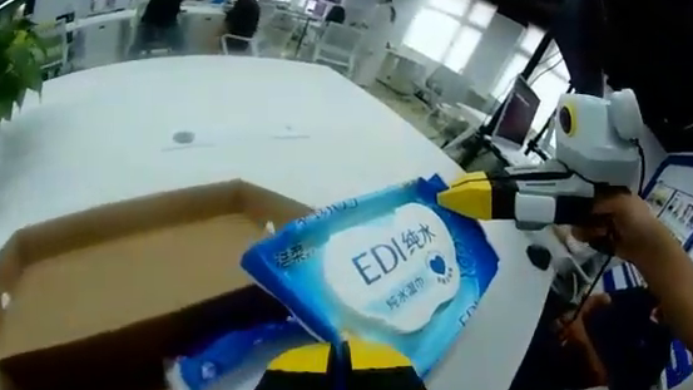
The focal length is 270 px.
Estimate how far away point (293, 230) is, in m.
0.132
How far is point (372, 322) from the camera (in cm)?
12.7
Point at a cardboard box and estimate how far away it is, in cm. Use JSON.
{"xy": [139, 268], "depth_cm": 16.8}
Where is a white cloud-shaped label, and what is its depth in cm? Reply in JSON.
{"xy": [390, 270], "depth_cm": 14.8}
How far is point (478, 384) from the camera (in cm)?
25.8
